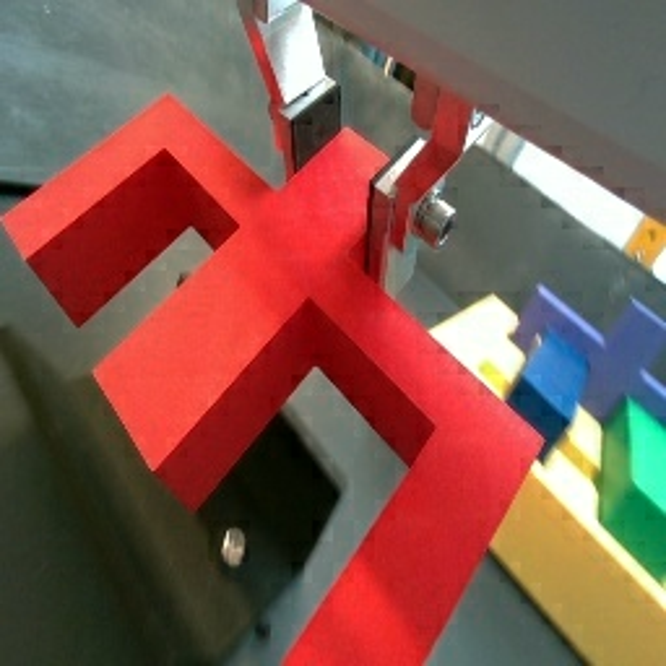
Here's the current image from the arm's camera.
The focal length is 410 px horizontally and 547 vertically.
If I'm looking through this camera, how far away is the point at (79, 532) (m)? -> 0.159 metres
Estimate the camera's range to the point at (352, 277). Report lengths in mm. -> 117 millimetres
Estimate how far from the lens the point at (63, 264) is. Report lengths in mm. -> 135 millimetres
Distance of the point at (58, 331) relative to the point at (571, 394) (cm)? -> 31.1 centimetres
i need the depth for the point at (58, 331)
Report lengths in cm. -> 21.8 centimetres
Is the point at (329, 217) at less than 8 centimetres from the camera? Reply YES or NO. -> NO
